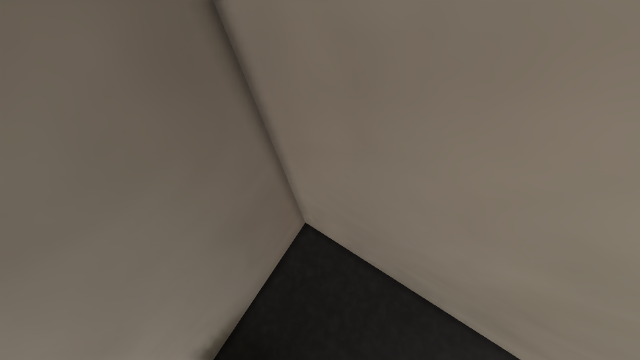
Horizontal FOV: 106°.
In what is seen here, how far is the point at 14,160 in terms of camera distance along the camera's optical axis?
23.1 cm

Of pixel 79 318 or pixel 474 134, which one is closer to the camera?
pixel 474 134

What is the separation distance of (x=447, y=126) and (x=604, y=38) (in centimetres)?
12.9

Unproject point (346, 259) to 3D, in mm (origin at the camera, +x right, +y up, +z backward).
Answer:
(147, -440, -1351)

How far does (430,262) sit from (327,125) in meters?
0.539

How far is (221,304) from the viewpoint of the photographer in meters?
0.909

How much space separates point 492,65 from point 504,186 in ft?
0.541

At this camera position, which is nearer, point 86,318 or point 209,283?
point 86,318

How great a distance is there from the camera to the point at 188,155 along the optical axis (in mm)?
413

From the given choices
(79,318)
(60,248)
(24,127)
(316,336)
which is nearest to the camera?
(24,127)

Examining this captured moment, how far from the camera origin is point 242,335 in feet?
4.030

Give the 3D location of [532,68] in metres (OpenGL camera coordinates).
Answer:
(0.158, 0.083, -0.181)

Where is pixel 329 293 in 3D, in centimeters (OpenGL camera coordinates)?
(5.0, -59.8, -128.7)

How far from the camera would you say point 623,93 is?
164 millimetres

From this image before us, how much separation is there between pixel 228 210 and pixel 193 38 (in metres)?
0.400

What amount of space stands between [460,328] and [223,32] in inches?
59.65

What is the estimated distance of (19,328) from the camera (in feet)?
1.027

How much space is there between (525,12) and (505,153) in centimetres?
14.0

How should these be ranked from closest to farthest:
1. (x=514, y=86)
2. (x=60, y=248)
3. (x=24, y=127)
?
1. (x=514, y=86)
2. (x=24, y=127)
3. (x=60, y=248)

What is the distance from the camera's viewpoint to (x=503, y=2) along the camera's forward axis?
0.161m

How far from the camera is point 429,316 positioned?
1226 mm

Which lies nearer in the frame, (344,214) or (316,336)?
(344,214)

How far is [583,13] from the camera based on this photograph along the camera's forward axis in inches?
5.69
